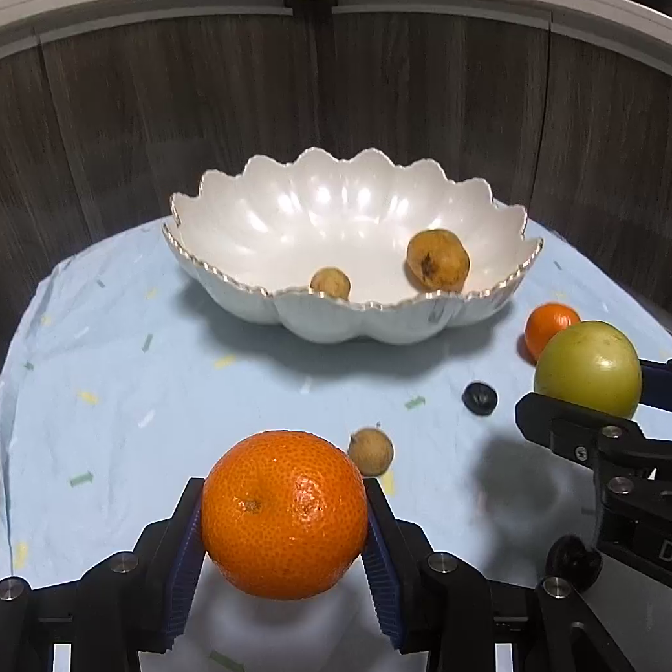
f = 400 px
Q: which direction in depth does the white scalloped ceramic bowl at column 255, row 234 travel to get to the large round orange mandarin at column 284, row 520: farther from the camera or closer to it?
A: Closer.
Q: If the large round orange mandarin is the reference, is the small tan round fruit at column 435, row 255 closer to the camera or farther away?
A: Farther.
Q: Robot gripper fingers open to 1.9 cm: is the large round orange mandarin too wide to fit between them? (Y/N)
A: Y.
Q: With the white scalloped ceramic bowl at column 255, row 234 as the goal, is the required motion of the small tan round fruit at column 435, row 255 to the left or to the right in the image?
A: Left.
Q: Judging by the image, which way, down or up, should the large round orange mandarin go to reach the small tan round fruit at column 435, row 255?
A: Up.
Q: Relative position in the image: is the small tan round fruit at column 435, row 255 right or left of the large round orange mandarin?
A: Right.
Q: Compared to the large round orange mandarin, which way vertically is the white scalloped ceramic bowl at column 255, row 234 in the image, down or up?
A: Up.
